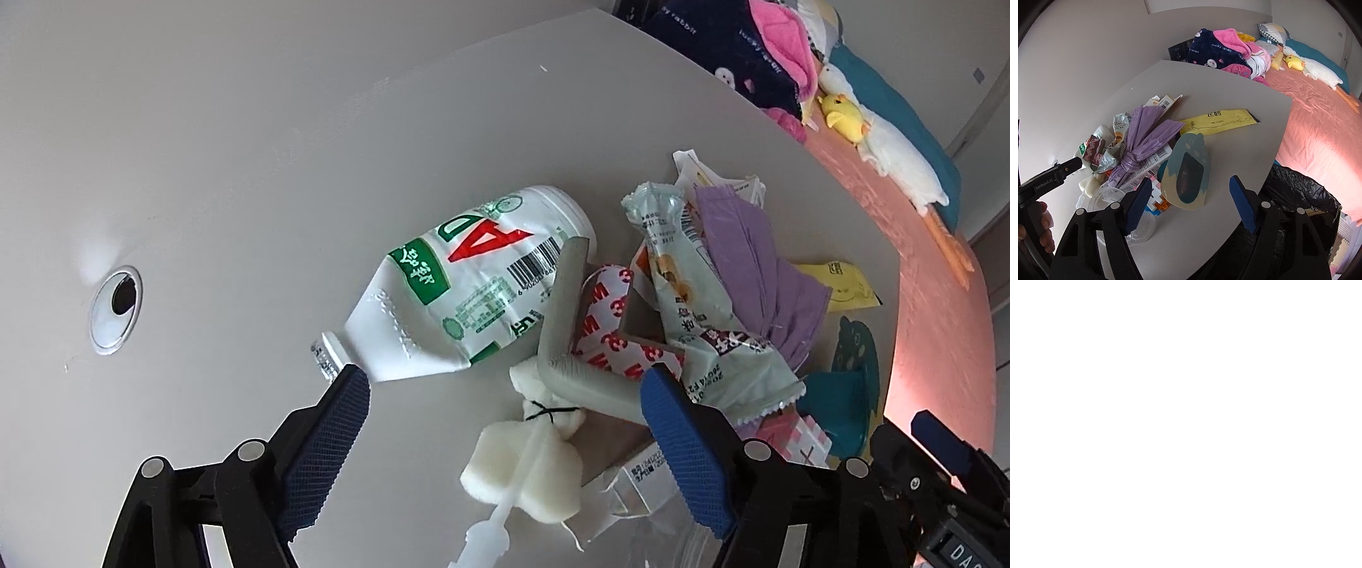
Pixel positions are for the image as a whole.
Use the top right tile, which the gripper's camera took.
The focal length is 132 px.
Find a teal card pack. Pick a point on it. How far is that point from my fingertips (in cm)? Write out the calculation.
Where the fingertips would meet: pixel (1191, 181), depth ≈ 12.9 cm
Teal card pack: pixel (1187, 172), depth ≈ 15.1 cm
Forward = object depth − fingertip depth = 15.1 − 12.9 = 2.2 cm
Right of the fingertips ≈ -0.3 cm
Down from the fingertips ≈ -0.5 cm
Straight-line distance = √(forward² + right² + down²) = √(2.2² + (-0.3)² + (-0.5)²) = 2.3 cm
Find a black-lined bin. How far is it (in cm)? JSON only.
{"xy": [1298, 187], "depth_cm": 23.6}
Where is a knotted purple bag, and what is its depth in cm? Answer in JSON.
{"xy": [1147, 142], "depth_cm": 18.1}
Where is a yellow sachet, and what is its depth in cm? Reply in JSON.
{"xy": [1220, 123], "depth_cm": 21.2}
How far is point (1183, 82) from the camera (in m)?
0.33
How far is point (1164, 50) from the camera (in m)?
0.44
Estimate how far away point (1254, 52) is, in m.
0.54
